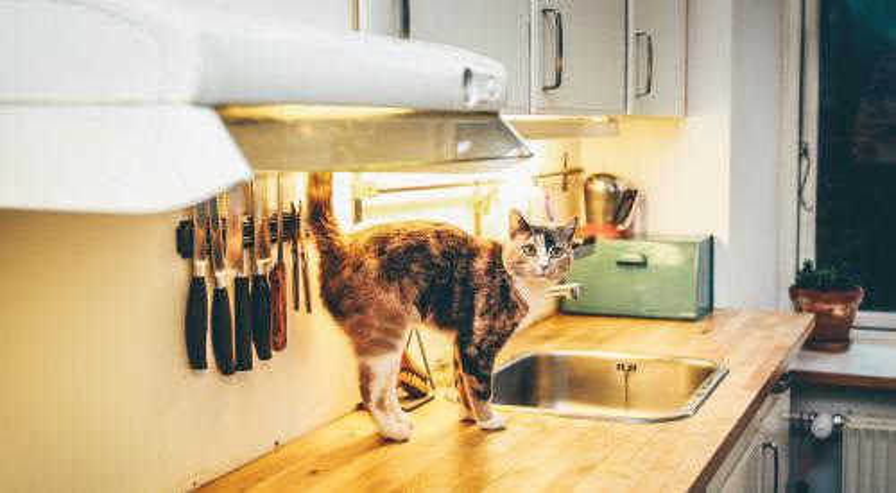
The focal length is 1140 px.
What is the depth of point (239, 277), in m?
1.89
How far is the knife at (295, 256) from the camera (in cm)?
207.2
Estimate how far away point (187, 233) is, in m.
1.93
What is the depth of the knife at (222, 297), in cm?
183.4
